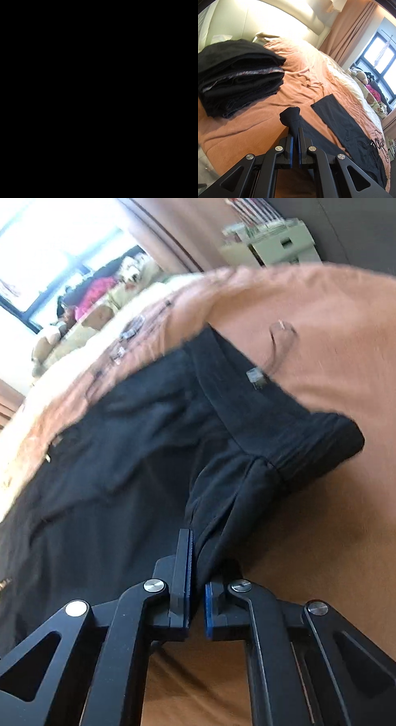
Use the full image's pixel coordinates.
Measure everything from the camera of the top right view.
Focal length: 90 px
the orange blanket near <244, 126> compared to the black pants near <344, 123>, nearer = orange blanket
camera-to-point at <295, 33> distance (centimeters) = 81.8
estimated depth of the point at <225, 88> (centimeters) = 13.3
